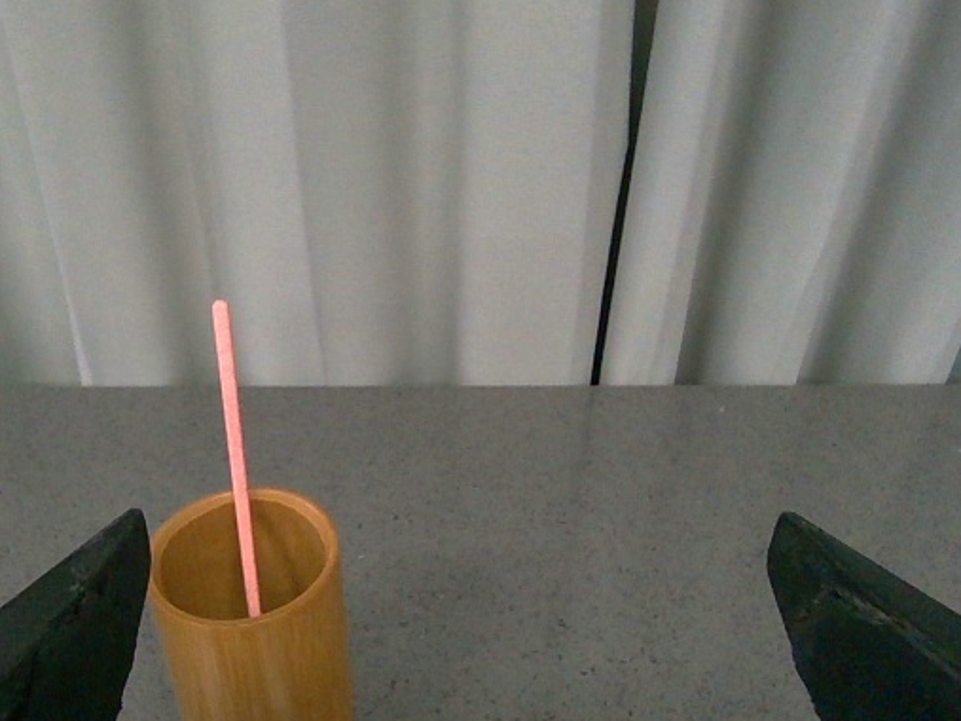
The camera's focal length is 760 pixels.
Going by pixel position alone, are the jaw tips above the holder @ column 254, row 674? yes
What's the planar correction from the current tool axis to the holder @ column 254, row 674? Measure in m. left: 0.06; down: 0.17
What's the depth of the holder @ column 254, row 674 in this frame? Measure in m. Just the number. 0.28
